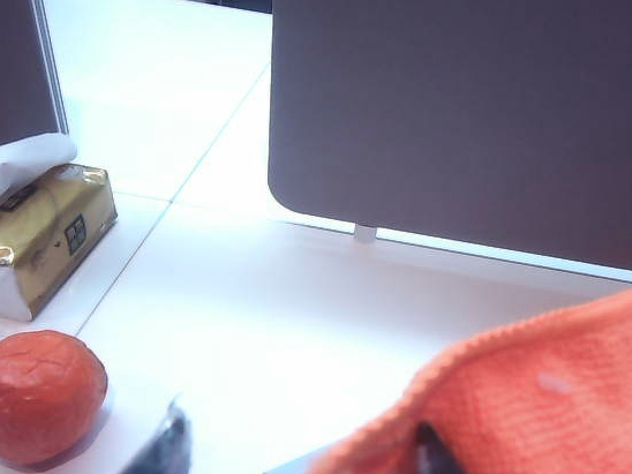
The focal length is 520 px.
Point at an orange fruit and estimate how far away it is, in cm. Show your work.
Pixel: (38, 384)
Opposite edges: (39, 331), (39, 461)
Span in the image = 461 - 331 = 130 px
Physical span ≈ 7.1 cm
Distance = focal length · physical span / span in the image = 520 · 7.1 / 130 = 28.4 cm
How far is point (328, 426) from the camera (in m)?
0.36
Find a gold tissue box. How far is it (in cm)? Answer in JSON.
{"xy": [29, 246], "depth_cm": 37.8}
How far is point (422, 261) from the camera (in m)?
0.51
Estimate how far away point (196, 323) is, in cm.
41.3
